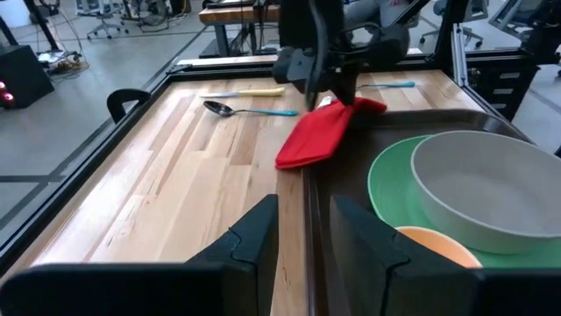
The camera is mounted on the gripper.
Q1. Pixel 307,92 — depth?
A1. Approximately 0.35 meters.

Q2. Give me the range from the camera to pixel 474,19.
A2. Approximately 2.90 meters.

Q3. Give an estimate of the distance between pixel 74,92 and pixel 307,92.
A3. Approximately 3.61 meters.

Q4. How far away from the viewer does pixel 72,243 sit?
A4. Approximately 0.37 meters.

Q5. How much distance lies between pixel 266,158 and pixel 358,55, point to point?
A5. Approximately 0.22 meters.

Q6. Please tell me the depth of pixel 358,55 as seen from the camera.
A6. Approximately 0.35 meters.

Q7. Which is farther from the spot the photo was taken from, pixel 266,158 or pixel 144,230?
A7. Pixel 266,158.

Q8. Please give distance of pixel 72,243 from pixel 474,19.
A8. Approximately 3.74 meters.

